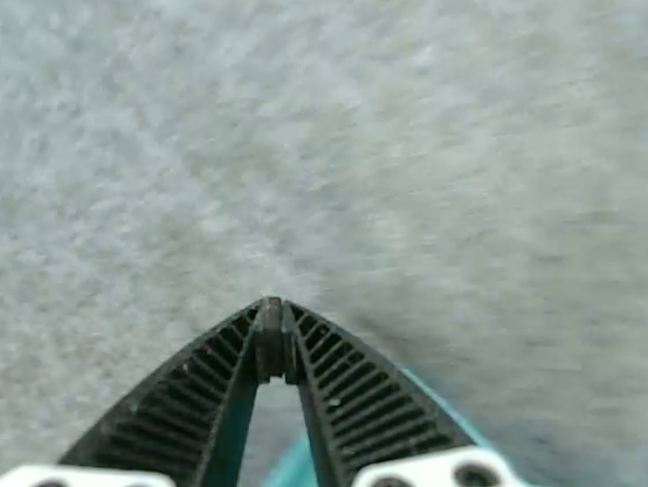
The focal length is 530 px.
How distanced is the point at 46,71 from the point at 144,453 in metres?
0.136

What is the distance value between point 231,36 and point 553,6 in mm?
114

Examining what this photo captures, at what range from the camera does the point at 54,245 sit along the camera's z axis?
0.531 feet

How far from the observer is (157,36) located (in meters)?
0.172

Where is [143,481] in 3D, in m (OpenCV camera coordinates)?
(-0.024, 0.032, 0.072)

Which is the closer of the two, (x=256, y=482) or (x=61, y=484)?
(x=61, y=484)

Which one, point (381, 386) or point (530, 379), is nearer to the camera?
point (381, 386)

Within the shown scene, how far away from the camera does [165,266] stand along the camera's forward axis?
6.50 inches

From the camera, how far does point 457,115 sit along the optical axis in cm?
18.1

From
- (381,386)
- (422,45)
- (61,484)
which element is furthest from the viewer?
(422,45)

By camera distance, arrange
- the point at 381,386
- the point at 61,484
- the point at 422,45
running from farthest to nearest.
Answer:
1. the point at 422,45
2. the point at 381,386
3. the point at 61,484

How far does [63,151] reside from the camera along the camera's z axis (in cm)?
16.5

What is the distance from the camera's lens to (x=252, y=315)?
126 mm

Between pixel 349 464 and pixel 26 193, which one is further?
pixel 26 193

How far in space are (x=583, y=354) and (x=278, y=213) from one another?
0.109 meters

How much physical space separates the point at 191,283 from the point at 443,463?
0.353ft

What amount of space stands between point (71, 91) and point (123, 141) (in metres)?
0.023

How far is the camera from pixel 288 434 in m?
0.164

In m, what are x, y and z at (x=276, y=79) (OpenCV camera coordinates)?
(-0.016, -0.055, 0.175)

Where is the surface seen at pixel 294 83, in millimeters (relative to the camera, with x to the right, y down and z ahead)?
(-10, -53, 176)

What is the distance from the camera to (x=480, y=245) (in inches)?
6.99

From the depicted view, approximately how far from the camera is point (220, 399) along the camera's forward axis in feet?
0.318

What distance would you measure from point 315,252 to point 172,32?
87 mm
